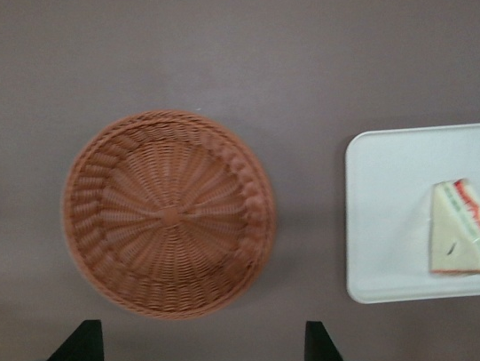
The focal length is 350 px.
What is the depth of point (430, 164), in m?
0.510
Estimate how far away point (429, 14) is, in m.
0.473
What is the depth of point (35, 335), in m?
0.564
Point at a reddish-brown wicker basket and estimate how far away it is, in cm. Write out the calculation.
Location: (169, 206)
Edge pixels: (98, 136), (240, 292)
Size in pixels = sqrt((240 - 98)^2 + (292 - 136)^2) = 211 px
Actual size: about 28.6 cm
Distance = focal length * actual size / size in pixels = 350 * 28.6 / 211 = 47.4 cm
